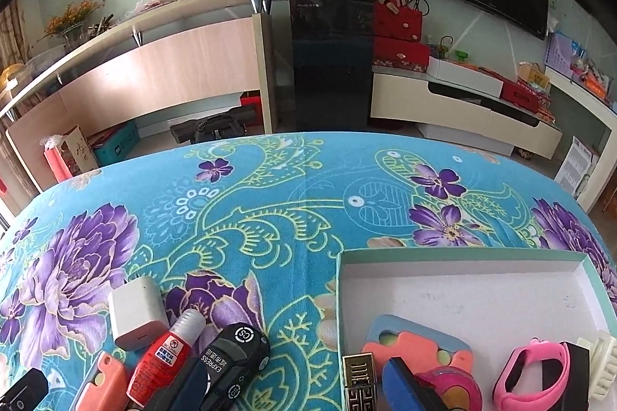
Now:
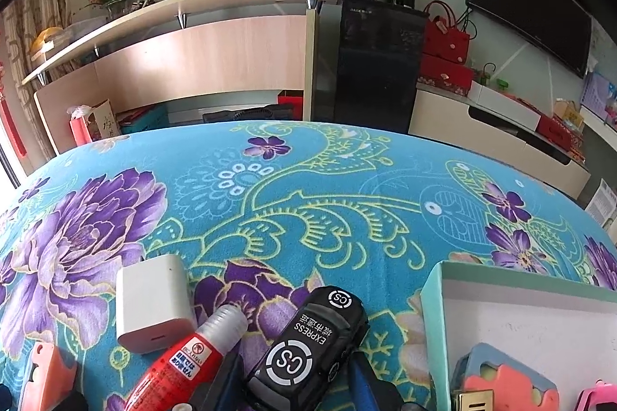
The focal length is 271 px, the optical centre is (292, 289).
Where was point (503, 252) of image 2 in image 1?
[426, 230]
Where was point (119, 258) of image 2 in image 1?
[108, 282]
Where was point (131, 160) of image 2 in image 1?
[106, 196]
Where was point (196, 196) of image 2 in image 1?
[160, 224]
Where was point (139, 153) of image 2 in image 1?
[111, 189]
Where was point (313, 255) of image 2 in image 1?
[249, 260]
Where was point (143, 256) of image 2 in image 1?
[126, 279]
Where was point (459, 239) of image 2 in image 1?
[380, 225]
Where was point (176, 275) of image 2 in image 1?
[149, 291]
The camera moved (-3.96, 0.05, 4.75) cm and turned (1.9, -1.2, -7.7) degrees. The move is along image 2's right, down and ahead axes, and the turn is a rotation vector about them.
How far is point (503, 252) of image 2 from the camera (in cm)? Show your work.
Same point in image 1: (426, 230)
Lens distortion: too large to triangulate
Depth by eye ≈ 16.8 cm
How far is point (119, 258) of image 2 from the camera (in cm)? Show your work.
Same point in image 1: (108, 282)
Lens distortion: too large to triangulate
Depth by eye ≈ 16.4 cm
